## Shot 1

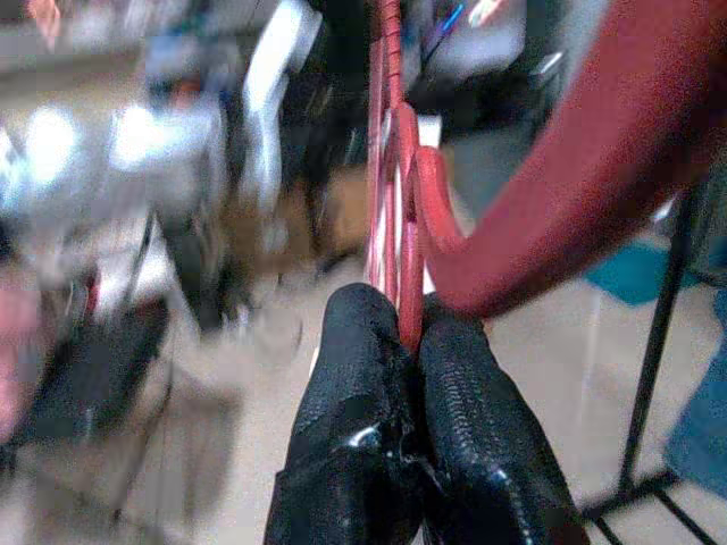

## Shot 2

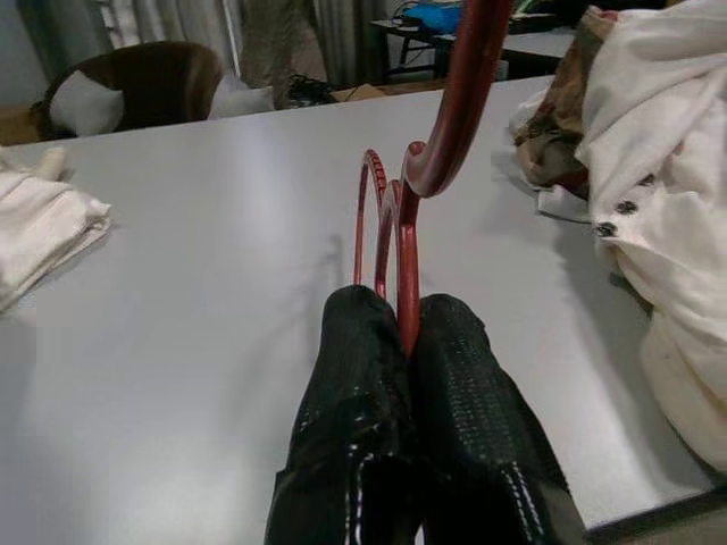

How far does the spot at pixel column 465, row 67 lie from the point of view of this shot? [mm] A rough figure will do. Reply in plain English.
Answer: The spot at pixel column 465, row 67 sits about 55 millimetres away.
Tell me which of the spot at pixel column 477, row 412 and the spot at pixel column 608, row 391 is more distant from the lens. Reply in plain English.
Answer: My answer is the spot at pixel column 608, row 391.
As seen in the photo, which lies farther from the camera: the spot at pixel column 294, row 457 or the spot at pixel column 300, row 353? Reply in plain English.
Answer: I'd go with the spot at pixel column 300, row 353.
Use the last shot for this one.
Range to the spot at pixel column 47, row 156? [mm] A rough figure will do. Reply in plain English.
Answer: The camera is 516 millimetres from the spot at pixel column 47, row 156.
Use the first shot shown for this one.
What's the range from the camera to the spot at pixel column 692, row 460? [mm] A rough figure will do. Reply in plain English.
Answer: That's 435 millimetres.
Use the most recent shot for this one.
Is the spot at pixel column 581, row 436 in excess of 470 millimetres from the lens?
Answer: No.
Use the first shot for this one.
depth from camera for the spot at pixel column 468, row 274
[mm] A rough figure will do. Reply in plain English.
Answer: That's 58 millimetres.
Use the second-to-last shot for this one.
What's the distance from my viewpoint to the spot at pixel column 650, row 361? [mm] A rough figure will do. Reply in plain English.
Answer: The depth is 714 millimetres.
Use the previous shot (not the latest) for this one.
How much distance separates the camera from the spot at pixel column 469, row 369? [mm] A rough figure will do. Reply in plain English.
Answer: The depth is 67 millimetres.
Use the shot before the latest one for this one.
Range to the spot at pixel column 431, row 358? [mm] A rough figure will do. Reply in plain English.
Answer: Roughly 71 millimetres from the viewpoint.
